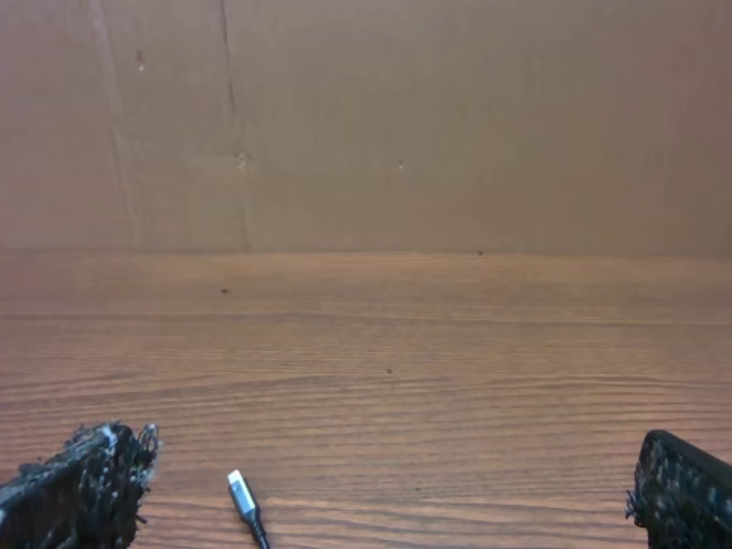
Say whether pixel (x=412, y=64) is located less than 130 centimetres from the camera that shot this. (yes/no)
yes
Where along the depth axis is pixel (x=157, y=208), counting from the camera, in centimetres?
Somewhere near 63.5 centimetres.
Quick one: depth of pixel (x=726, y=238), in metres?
About 0.605 metres.
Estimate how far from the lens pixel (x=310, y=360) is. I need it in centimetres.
About 43.3 centimetres from the camera.
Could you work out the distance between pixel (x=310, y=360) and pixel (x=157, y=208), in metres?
That's roughly 0.333 metres.
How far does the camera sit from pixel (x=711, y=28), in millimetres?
About 507 millimetres.
